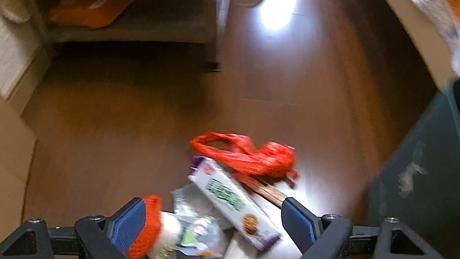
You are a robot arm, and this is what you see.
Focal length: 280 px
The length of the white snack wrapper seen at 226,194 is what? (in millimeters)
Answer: 178mm
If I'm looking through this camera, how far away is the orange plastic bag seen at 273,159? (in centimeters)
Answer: 47.7cm
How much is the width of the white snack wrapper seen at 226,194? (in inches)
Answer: 2.0in
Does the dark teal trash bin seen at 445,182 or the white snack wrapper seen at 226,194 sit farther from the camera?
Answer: the white snack wrapper
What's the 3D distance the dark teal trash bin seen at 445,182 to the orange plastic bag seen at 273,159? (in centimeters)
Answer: 29.3cm
